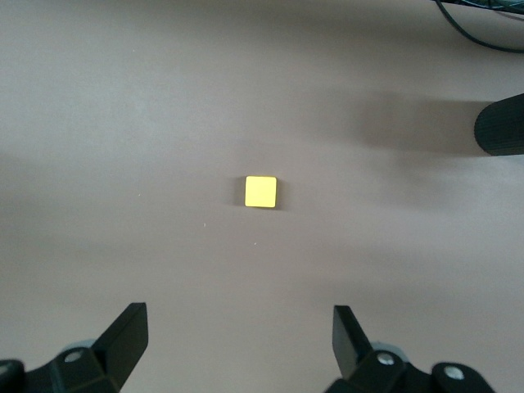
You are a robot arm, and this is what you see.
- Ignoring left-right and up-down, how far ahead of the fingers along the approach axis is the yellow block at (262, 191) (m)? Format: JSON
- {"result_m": 0.365}
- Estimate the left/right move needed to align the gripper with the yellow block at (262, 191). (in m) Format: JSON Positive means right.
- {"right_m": 0.011}
